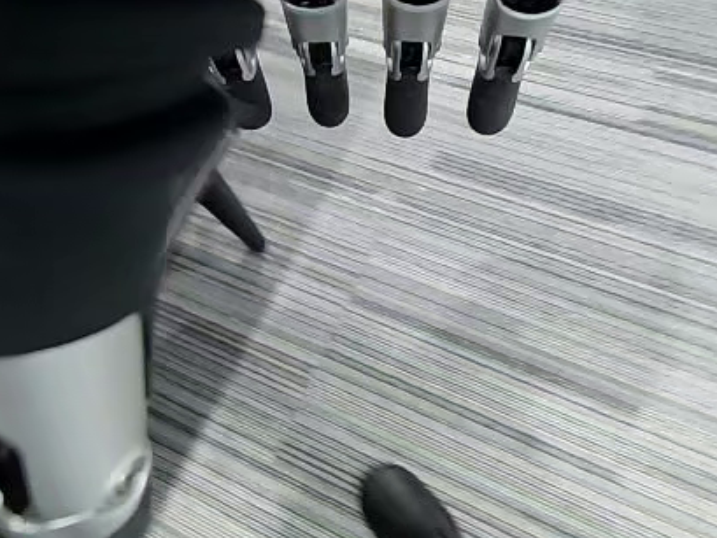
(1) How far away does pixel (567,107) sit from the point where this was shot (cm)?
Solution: That's 68.2 cm.
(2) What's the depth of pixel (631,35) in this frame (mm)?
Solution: Around 704 mm.
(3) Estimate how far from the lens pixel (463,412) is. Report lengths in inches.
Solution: Estimated at 22.4 in.
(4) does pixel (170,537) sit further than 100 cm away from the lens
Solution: no
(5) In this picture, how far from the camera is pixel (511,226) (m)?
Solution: 0.636 m.
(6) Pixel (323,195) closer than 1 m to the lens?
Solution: yes
